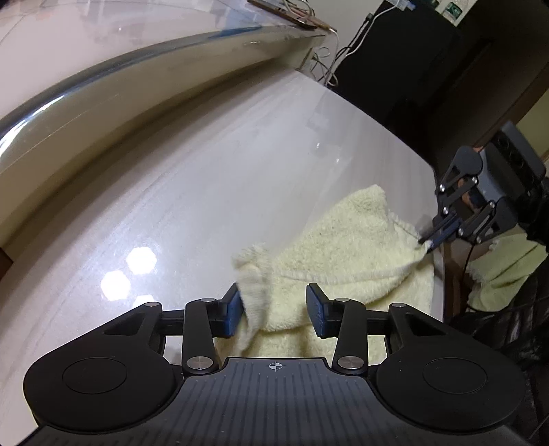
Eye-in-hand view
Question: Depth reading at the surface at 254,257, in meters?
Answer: 0.206

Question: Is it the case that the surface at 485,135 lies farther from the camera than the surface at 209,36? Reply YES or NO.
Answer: YES

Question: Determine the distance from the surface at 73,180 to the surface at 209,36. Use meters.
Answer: 0.210

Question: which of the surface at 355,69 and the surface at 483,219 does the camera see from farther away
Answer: surface at 355,69

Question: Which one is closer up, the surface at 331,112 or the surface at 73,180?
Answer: surface at 73,180

